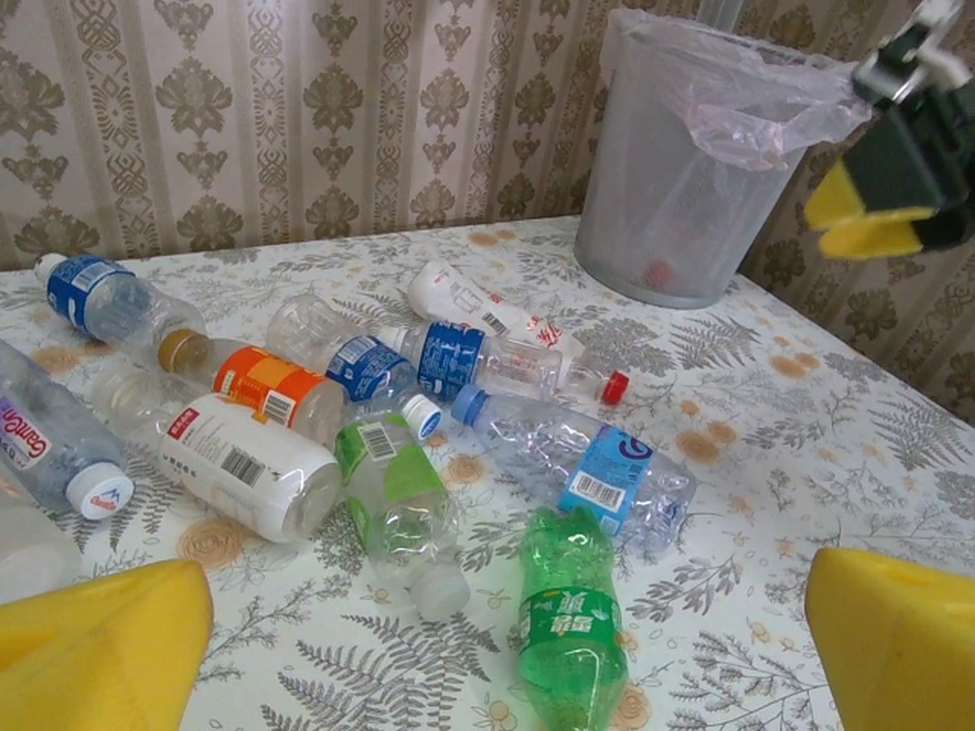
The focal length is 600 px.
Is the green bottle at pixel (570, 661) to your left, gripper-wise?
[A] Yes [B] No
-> B
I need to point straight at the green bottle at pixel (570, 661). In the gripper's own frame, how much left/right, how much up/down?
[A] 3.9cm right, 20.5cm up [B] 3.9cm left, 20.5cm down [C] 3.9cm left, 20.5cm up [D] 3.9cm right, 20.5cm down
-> D
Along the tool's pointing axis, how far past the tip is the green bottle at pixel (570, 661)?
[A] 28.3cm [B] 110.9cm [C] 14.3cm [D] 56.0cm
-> C
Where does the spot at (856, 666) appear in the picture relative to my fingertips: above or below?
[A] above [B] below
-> B
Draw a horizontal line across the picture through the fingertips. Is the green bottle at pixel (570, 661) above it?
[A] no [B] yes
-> A
